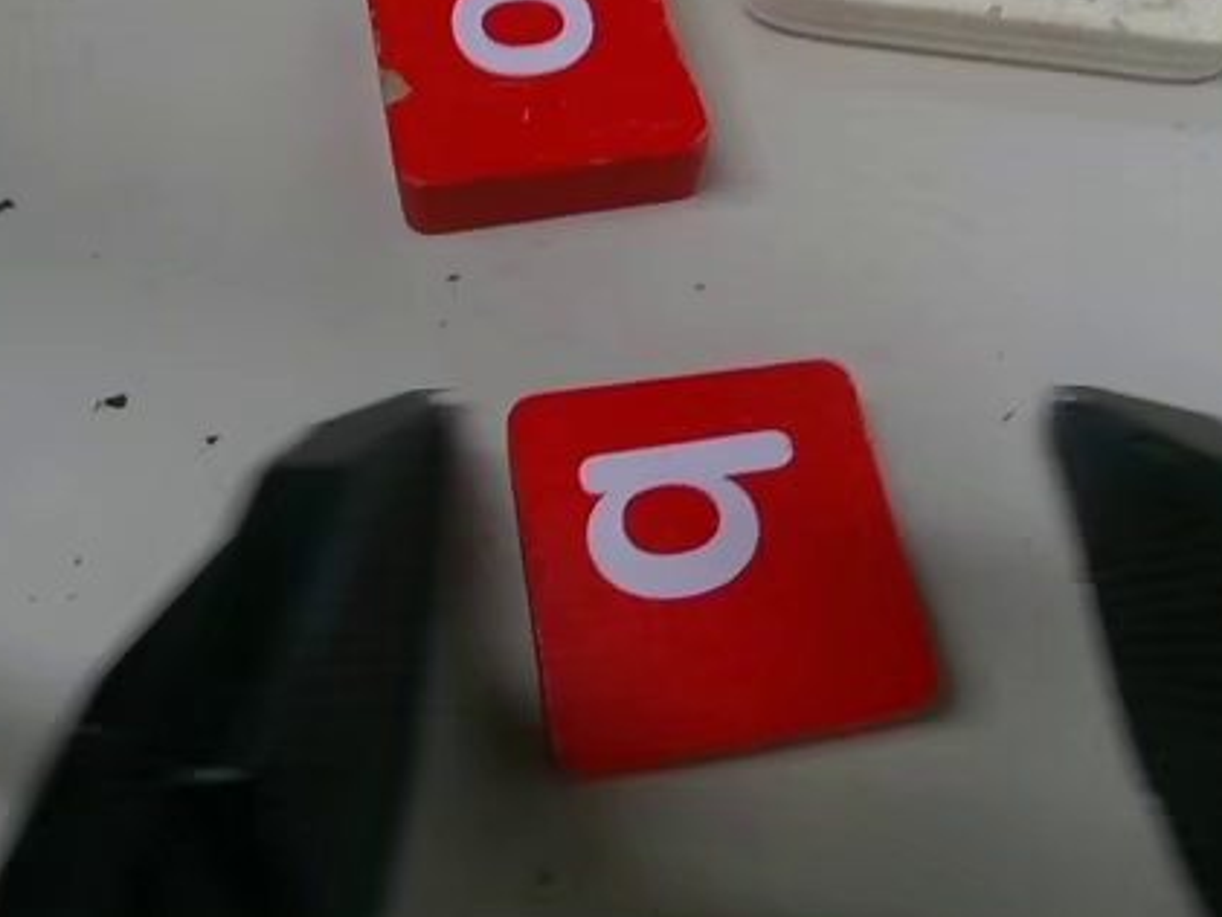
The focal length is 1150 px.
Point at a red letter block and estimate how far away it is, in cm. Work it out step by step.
Pixel: (538, 94)
Endpoints: (385, 95), (678, 52)
Size in pixels = √((678 - 385)² + (95 - 52)²) = 296 px
Actual size ≈ 2.9 cm
Distance = focal length · actual size / size in pixels = 1150 · 2.9 / 296 = 11.3 cm
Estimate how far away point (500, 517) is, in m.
0.097
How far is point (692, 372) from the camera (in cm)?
10.5
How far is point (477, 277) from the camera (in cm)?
10.8
